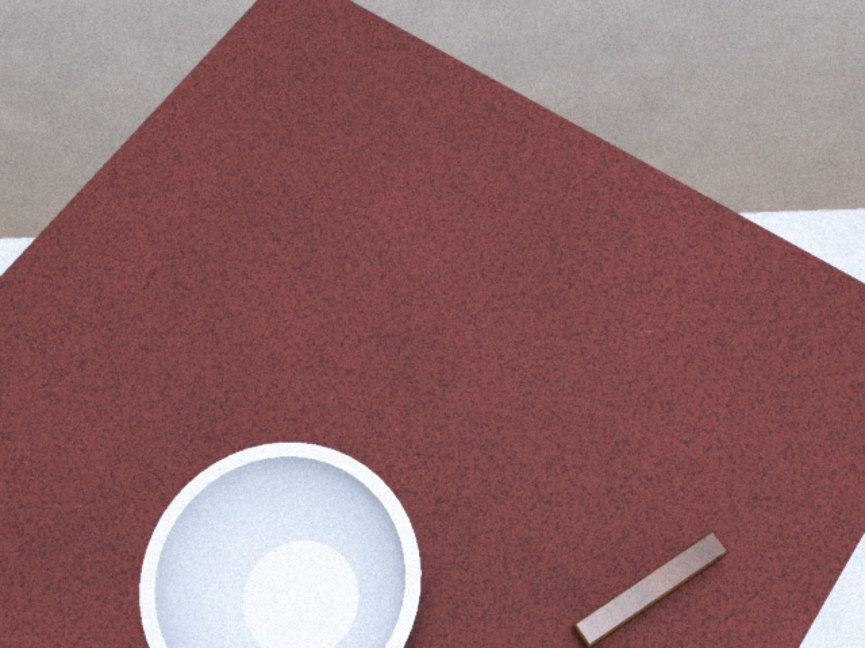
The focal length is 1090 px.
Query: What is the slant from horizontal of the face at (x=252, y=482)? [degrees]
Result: 70 degrees
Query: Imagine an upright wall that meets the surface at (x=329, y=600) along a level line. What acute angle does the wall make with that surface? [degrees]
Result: 90 degrees
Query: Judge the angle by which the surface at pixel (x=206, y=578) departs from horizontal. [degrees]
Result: 58 degrees
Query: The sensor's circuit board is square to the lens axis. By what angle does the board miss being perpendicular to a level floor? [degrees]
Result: 67 degrees
